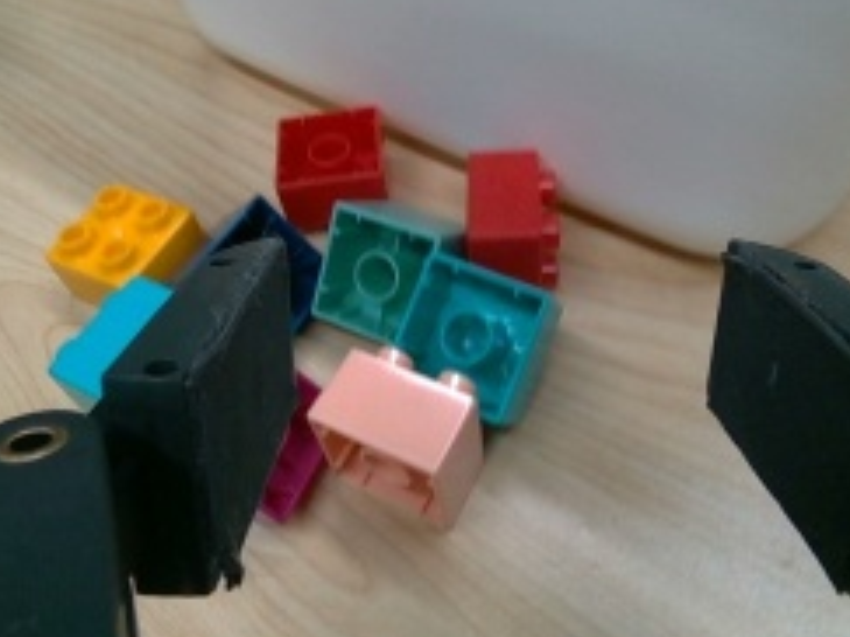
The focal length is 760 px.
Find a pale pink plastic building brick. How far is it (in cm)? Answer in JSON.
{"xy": [397, 418], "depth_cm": 15.8}
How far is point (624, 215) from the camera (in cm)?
20.8
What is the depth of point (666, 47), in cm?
16.2
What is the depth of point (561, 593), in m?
0.16
